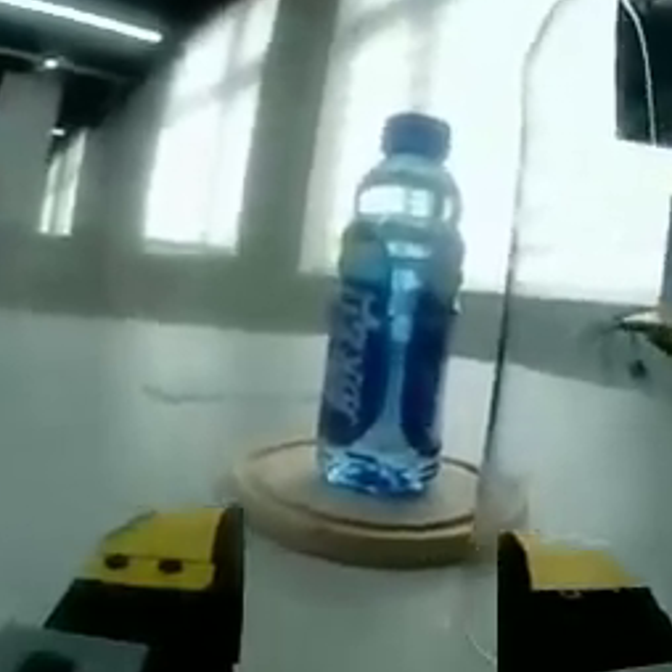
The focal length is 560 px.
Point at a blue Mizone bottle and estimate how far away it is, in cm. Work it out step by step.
Location: (403, 244)
Opposite edges: (336, 297), (454, 311)
Span in pixels = √((454 - 336)² + (311 - 297)²) = 119 px
Real span ≈ 6.4 cm
Depth = focal length × real span / span in pixels = 560 × 6.4 / 119 = 30.1 cm
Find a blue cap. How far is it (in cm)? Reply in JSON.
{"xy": [419, 136], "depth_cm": 30.2}
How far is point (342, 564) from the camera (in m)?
0.23
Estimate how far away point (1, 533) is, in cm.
18.5
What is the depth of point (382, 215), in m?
0.29
